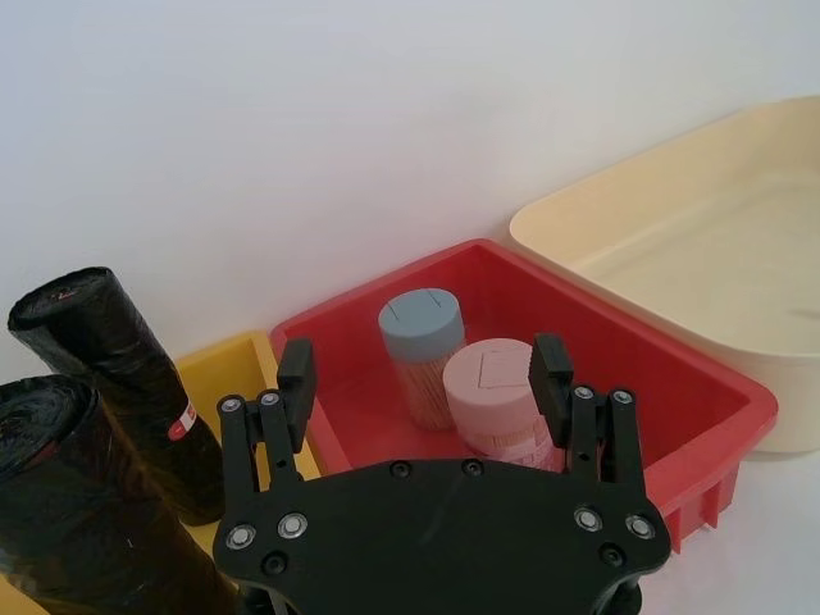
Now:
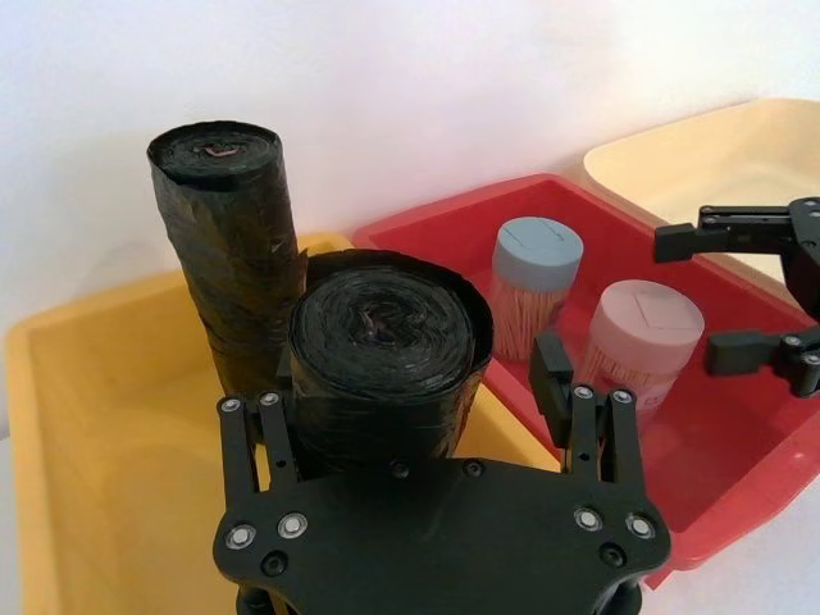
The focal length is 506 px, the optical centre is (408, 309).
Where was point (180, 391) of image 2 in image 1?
hidden
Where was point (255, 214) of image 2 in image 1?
[83, 342]
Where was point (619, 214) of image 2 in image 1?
[531, 269]
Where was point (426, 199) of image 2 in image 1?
[347, 287]
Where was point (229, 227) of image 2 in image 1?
[65, 355]
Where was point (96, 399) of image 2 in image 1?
hidden
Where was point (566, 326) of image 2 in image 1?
hidden
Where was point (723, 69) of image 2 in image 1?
[676, 94]
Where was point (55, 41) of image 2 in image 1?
out of view
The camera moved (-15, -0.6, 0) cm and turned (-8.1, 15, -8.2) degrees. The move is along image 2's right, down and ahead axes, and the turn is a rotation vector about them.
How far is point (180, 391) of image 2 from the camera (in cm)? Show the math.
In image 1: hidden, so can't triangulate
Depth by eye: about 30.0 cm
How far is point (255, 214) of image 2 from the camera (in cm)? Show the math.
In image 1: (83, 342)
Lens distortion: small
Corrected for the turn = (83, 342) rotated by (8.1, -15, 8.2) degrees = (-148, 199)
Shift in x = -148 - 255 = -403 px
Pixels from centre = -148 - 408 = -556 px
Depth = (focal length * move right - pixels from centre * move ahead) / shift = (506 * (-15) - (-556) * 0) / (-403) = (-7590 - 0) / (-403) = -7590 / (-403) = 18.8 cm
